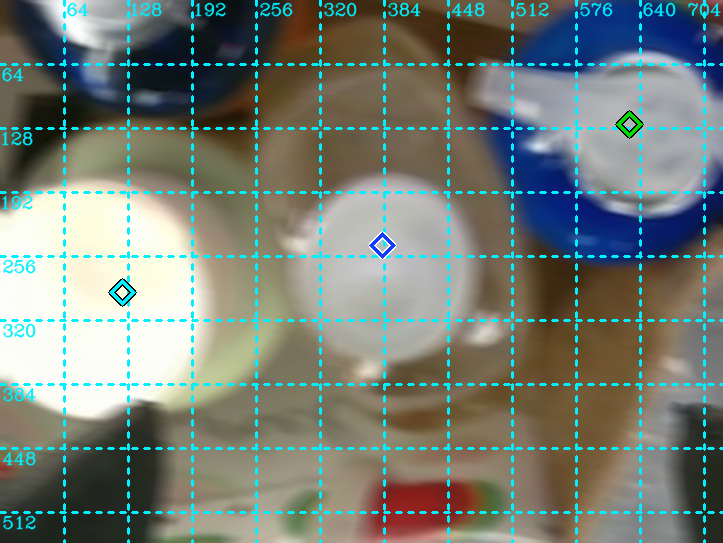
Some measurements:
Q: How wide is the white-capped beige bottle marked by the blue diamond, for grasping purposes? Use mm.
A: Probably around 49 mm.
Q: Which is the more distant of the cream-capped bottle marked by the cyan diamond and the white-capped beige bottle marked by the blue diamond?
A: I'd go with the cream-capped bottle.
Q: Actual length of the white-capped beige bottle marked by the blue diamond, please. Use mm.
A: 86 mm or so.
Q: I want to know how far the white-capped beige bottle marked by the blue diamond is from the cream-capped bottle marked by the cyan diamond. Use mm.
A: ~59 mm
